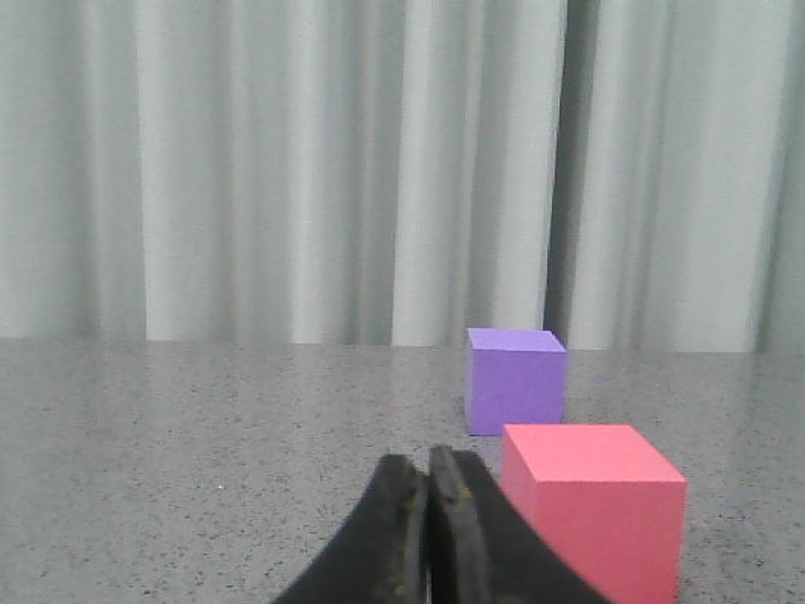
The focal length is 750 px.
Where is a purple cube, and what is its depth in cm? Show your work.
Position in the image: (517, 366)
Endpoints: (467, 380), (563, 384)
Span in pixels = sqrt((563 - 467)^2 + (384 - 380)^2) = 96 px
True span ≈ 6.3 cm
Distance from the camera = focal length * true span / span in pixels = 750 * 6.3 / 96 = 49.2 cm
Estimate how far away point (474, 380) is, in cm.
48.6
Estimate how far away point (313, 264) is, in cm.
70.2
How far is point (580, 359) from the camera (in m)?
0.70
